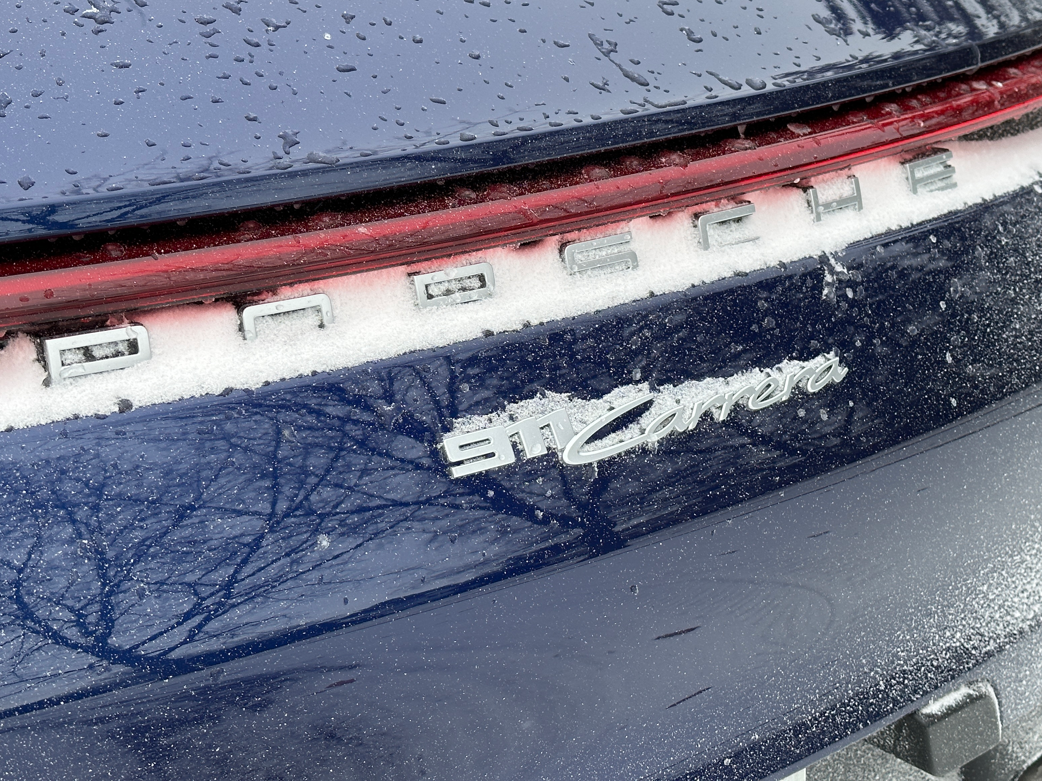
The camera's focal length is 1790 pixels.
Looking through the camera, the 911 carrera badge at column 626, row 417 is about 41.4 inches away.
